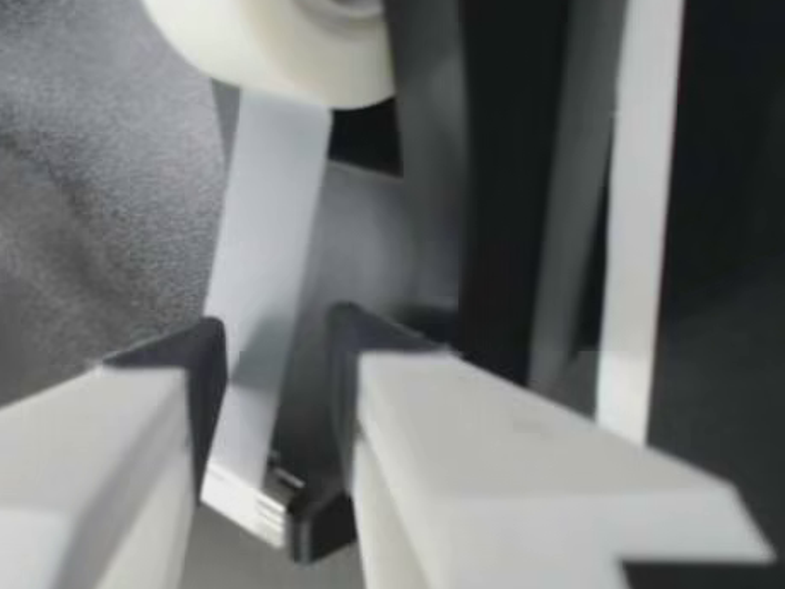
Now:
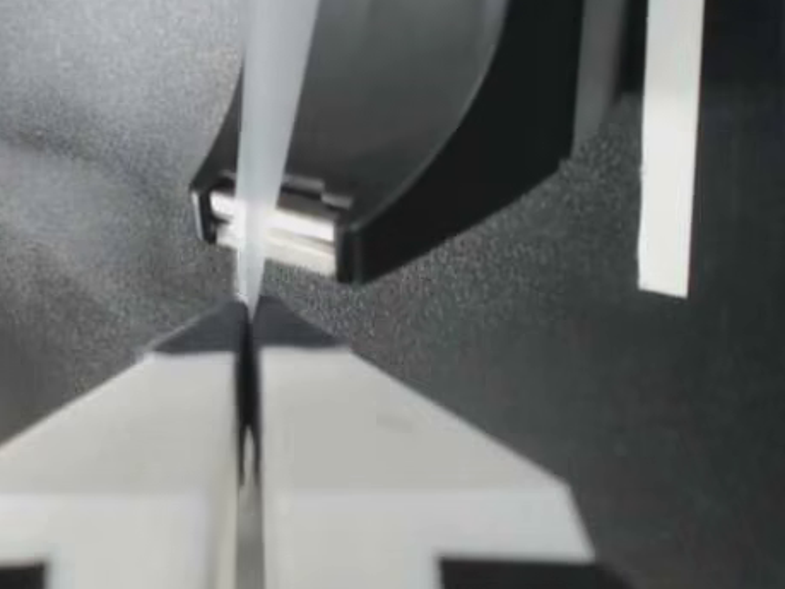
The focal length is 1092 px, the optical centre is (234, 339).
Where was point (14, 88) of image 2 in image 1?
[17, 205]
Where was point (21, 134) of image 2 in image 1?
[23, 247]
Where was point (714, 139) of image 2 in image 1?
[663, 405]
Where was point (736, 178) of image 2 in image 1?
[682, 444]
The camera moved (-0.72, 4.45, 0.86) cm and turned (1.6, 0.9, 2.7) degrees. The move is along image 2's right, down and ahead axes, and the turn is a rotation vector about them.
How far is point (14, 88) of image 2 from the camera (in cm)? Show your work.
Same point in image 1: (17, 205)
Lens distortion: small
Without the rotation = (17, 205) rotated by (-1.6, -0.9, -2.7) degrees = (-6, 246)
Parallax in y = 246 − 88 = 158 px
Pixels from centre = 246 − 339 = -93 px
Depth = (focal length × move down − pixels from centre × move ahead) / parallax = (1092 × 4.45 − (-93) × 0.86) / 158 = (4859.4 − (-79.98)) / 158 = 4939.38 / 158 = 31.3 cm
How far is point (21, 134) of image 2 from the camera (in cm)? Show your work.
Same point in image 1: (23, 247)
Lens distortion: small
Without the rotation = (23, 247) rotated by (-1.6, -0.9, -2.7) degrees = (2, 288)
Parallax in y = 288 − 134 = 154 px
Pixels from centre = 288 − 339 = -51 px
Depth = (focal length × move down − pixels from centre × move ahead) / parallax = (1092 × 4.45 − (-51) × 0.86) / 154 = (4859.4 − (-43.86)) / 154 = 4903.26 / 154 = 31.8 cm
